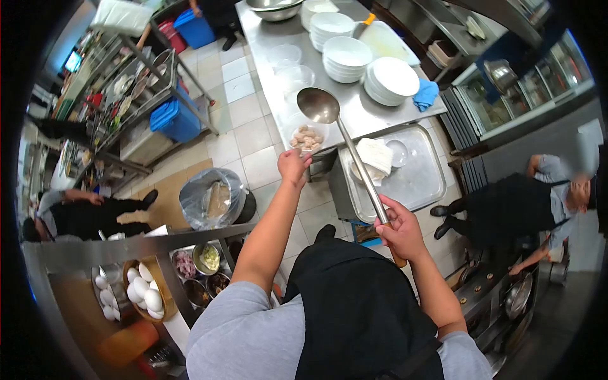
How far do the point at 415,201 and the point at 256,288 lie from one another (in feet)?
2.31

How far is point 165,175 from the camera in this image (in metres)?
1.60

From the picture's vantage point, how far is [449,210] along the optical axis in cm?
146.0

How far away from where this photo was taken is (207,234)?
0.62m

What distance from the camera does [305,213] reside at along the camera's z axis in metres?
1.54

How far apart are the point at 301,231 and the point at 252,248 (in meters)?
1.11

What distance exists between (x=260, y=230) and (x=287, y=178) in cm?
15.2

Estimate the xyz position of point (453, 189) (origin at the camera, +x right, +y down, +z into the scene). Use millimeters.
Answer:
(1366, 17, 1546)

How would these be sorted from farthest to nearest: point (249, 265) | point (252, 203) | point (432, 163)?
1. point (252, 203)
2. point (432, 163)
3. point (249, 265)

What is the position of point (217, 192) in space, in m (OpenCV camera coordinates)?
(-0.655, 0.036, 1.212)

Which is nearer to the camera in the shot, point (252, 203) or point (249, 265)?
point (249, 265)

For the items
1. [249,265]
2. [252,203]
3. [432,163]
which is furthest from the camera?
[252,203]

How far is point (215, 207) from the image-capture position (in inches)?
48.02

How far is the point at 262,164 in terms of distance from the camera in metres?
1.58

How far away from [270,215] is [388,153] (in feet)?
1.38

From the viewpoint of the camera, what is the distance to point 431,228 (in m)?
1.50

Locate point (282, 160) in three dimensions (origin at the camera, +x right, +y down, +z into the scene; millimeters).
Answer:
(-92, -79, 562)

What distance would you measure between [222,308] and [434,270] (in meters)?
0.42

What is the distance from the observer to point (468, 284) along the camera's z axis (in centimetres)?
102.4

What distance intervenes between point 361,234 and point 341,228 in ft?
1.19

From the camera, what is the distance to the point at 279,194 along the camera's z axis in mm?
493
